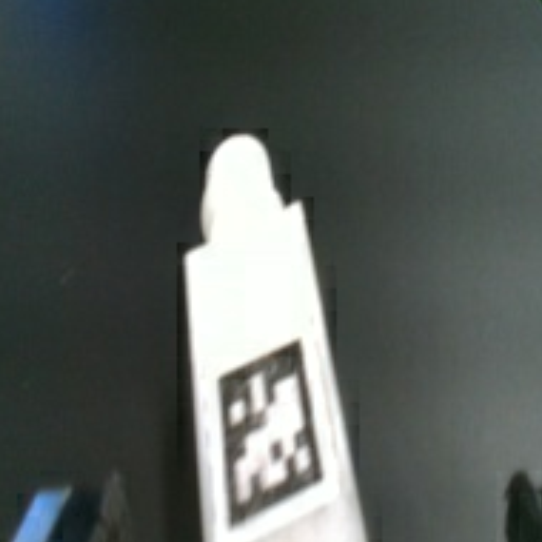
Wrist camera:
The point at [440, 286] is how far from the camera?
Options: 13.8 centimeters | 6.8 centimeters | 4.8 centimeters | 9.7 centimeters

13.8 centimeters

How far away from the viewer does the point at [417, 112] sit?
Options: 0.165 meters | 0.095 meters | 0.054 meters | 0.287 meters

0.165 meters

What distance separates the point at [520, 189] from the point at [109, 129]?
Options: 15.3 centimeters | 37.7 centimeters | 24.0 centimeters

15.3 centimeters

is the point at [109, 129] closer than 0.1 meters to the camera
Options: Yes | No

No

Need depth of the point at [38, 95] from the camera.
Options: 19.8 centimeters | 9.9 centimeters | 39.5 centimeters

19.8 centimeters

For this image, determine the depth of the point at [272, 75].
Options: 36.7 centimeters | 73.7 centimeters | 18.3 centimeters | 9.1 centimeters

18.3 centimeters

